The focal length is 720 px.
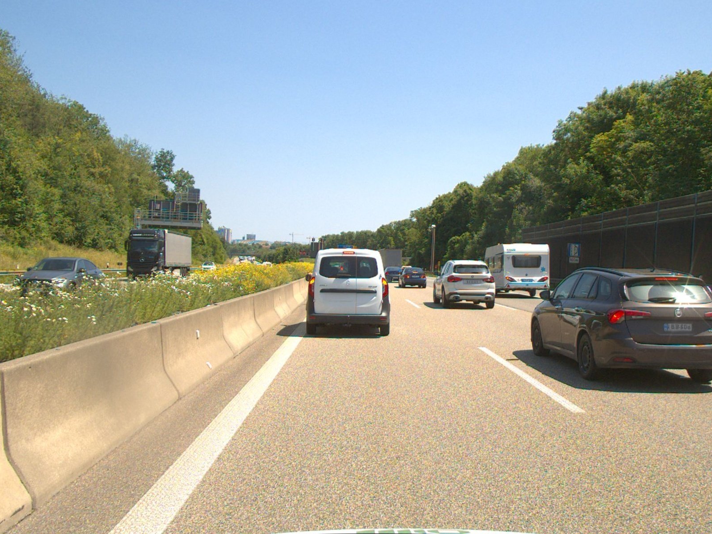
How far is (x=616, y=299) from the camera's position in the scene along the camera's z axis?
913 cm

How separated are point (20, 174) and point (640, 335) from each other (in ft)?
251

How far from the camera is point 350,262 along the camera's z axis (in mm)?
14681

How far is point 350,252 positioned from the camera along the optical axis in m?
14.6

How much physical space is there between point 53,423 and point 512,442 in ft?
11.9

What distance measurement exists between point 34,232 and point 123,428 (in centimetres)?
7146

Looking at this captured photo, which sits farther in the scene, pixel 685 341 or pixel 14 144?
pixel 14 144

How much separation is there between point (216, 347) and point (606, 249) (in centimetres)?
3714

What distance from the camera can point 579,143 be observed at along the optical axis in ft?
222

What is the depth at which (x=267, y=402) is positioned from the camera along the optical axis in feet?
25.9

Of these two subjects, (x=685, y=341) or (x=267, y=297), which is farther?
(x=267, y=297)

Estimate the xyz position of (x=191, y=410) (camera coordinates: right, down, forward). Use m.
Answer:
(-1.69, 1.40, 7.43)

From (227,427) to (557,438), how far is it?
118 inches

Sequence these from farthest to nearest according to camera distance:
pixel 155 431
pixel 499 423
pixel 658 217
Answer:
pixel 658 217
pixel 499 423
pixel 155 431

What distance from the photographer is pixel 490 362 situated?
36.8ft

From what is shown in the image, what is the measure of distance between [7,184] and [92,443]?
68198 millimetres

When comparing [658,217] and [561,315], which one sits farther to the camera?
[658,217]

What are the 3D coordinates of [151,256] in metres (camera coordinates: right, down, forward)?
(-16.08, -0.83, 57.08)

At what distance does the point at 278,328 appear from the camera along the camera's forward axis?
1680 cm

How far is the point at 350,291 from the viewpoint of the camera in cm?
1443

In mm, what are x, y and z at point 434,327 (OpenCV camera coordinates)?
(1924, 1413, 17555)

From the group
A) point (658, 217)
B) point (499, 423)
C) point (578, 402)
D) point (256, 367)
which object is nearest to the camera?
point (499, 423)

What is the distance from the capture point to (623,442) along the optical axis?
6175 mm
